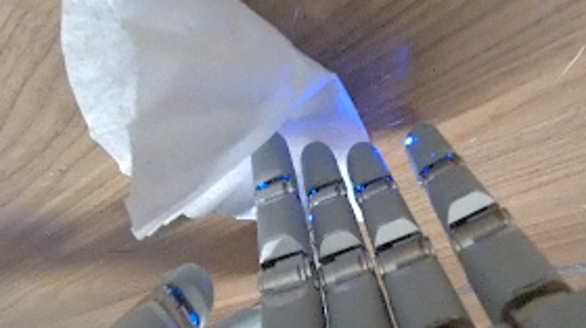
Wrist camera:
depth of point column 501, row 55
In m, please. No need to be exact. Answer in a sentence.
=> Point column 501, row 55 is at a depth of 0.17 m.
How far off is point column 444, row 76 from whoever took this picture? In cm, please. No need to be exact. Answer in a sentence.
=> The camera sees point column 444, row 76 at a depth of 18 cm.
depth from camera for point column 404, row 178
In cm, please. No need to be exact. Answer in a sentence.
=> Point column 404, row 178 sits 22 cm from the camera.
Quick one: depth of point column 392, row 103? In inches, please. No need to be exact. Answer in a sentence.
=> In camera coordinates, point column 392, row 103 has a depth of 7 in.
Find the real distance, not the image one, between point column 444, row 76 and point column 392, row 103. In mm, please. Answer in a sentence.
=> Point column 444, row 76 and point column 392, row 103 sit about 21 mm from each other.
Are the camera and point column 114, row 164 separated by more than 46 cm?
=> no
